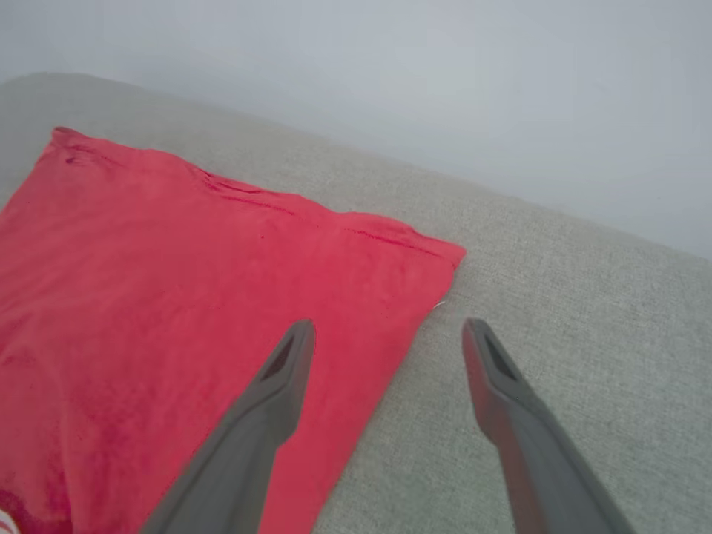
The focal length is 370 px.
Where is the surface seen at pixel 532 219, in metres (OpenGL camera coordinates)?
(0.134, 0.036, -0.271)

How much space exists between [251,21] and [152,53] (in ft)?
0.67

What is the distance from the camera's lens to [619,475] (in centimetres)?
16.9

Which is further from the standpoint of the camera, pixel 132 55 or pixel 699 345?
pixel 132 55

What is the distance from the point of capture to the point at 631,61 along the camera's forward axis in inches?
11.29

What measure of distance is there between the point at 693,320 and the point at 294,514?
258 mm

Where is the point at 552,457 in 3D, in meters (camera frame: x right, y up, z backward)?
(0.035, -0.034, -0.063)

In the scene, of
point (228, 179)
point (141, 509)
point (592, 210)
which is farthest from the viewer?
point (592, 210)

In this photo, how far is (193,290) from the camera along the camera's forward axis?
24.4 centimetres

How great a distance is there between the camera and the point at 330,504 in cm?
17.3

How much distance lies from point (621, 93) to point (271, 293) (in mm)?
345

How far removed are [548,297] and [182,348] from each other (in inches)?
8.90

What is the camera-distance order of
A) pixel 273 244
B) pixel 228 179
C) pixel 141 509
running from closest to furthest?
pixel 141 509 → pixel 273 244 → pixel 228 179

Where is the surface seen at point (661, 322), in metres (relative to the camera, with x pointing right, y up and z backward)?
(0.190, -0.035, -0.214)

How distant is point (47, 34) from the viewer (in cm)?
59.2

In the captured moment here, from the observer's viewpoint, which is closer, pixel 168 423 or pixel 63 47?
pixel 168 423

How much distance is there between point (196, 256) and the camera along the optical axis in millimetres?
260

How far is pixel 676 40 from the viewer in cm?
26.2

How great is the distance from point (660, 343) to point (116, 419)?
0.31m

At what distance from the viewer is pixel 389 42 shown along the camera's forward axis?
0.37 metres

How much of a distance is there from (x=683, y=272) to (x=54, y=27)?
0.86 meters

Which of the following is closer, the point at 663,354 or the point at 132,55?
the point at 663,354

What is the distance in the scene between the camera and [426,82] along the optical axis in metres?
0.38
